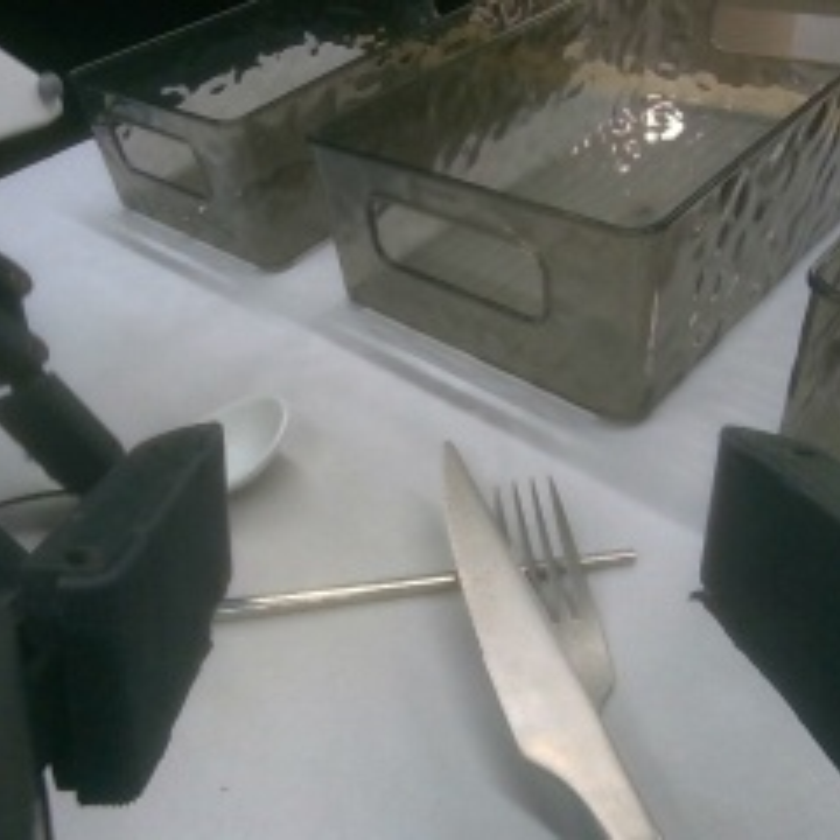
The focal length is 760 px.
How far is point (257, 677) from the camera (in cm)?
21.3
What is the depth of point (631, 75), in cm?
43.9
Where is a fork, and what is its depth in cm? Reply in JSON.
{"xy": [551, 561], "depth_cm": 22.5}
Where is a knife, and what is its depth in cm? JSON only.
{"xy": [551, 712], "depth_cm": 17.6}
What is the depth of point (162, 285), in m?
0.381
